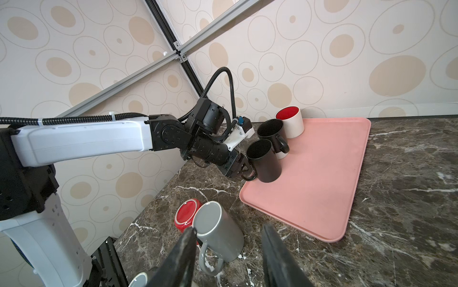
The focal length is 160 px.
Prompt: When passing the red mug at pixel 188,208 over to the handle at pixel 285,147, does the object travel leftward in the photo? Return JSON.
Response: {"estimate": "no"}

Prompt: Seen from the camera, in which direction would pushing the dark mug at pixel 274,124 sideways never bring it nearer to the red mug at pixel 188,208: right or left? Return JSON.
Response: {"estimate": "right"}

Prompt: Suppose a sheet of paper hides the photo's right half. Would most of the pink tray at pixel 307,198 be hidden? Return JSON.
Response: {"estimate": "yes"}

